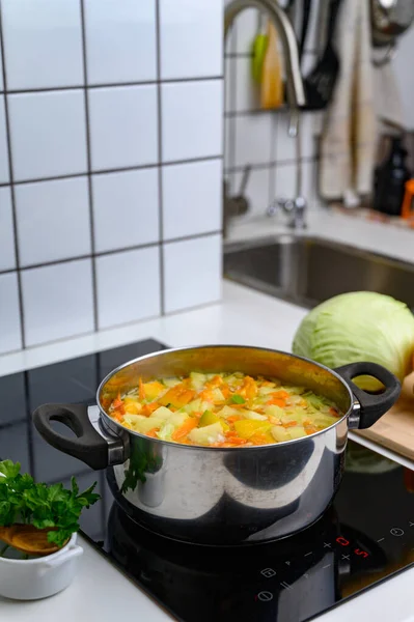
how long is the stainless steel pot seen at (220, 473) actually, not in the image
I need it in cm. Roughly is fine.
32 cm
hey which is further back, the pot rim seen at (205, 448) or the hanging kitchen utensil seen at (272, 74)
the hanging kitchen utensil
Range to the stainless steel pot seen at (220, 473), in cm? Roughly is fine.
113 cm
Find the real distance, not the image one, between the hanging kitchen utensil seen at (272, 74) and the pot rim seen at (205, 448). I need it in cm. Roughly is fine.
121 cm
